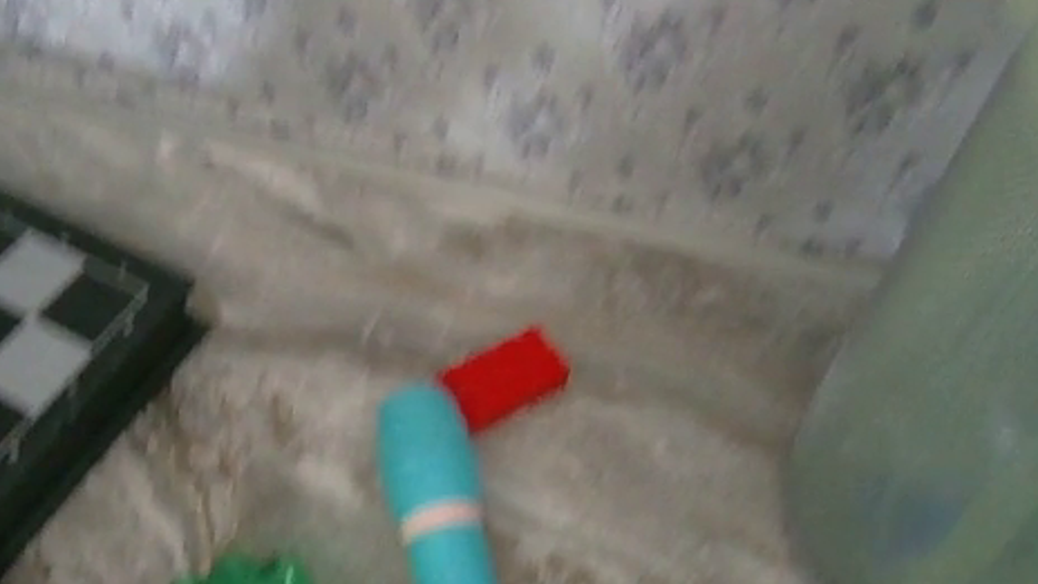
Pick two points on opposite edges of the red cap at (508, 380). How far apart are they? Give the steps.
Actual span ≈ 3.6 cm
Edge pixels: (490, 346), (524, 410)
Span in pixels = sqrt((524 - 490)^2 + (410 - 346)^2) = 72 px
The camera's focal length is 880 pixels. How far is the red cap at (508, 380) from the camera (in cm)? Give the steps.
Distance from the camera = focal length * actual span / span in pixels = 880 * 3.6 / 72 = 44.0 cm
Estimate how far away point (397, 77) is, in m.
0.52
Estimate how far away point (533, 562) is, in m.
0.40
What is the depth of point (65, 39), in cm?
57.5
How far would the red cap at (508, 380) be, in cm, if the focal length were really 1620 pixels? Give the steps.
Distance from the camera = focal length * actual span / span in pixels = 1620 * 3.6 / 72 = 81.0 cm
